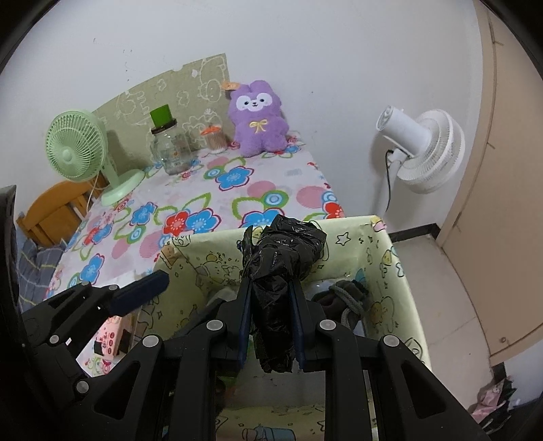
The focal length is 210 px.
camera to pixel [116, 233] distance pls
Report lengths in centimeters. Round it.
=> Pixel [116, 233] sits 37 centimeters from the camera.
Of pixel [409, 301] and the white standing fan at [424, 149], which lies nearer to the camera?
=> Checking pixel [409, 301] against the white standing fan at [424, 149], the one with less depth is pixel [409, 301].
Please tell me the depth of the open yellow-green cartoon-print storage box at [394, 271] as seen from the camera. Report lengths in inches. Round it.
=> The open yellow-green cartoon-print storage box at [394, 271] sits 5 inches from the camera.
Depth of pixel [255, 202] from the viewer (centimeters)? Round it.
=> In this image, the depth of pixel [255, 202] is roughly 36 centimeters.
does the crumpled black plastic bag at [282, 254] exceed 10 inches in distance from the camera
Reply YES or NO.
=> NO.
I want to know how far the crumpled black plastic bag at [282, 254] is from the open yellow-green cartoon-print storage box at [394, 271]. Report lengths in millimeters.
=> The vector from the crumpled black plastic bag at [282, 254] to the open yellow-green cartoon-print storage box at [394, 271] has a length of 83 millimeters.
